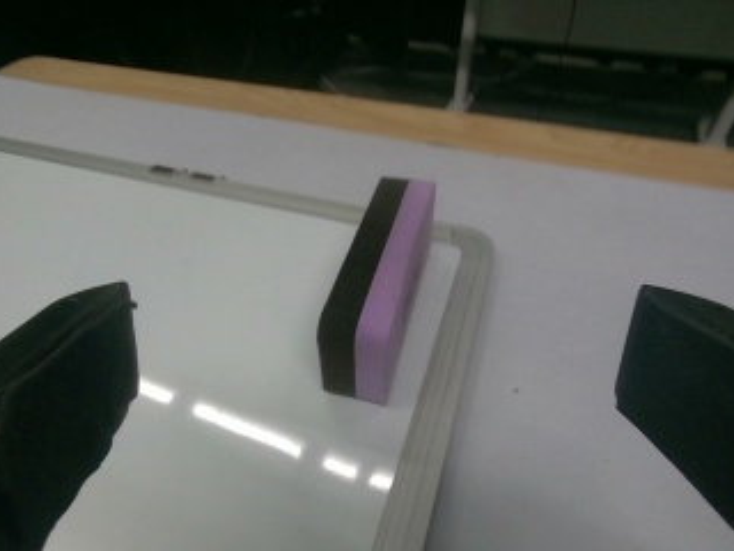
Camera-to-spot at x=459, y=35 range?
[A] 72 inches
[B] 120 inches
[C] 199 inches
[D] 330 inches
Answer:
[A]
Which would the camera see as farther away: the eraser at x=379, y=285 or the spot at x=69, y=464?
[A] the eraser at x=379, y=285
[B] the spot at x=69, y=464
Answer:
[A]
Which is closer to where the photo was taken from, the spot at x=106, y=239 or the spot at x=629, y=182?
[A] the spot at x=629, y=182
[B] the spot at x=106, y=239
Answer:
[B]
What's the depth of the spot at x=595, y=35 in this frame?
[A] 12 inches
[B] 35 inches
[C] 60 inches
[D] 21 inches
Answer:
[C]
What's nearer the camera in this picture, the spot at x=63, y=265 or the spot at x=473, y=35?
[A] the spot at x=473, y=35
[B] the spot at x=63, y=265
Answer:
[B]
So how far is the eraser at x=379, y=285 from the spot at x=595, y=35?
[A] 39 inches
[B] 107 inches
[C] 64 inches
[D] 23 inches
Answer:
[C]
